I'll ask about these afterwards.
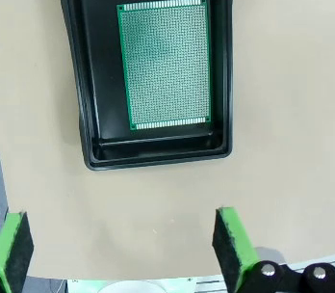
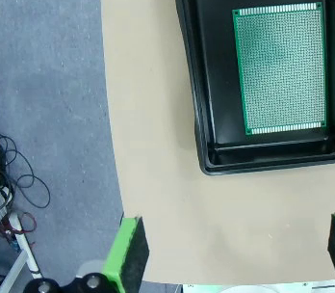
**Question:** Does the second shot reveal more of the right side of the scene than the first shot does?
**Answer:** no

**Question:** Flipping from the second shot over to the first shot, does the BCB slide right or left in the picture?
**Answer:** left

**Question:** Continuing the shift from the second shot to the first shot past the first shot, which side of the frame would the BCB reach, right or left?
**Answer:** left

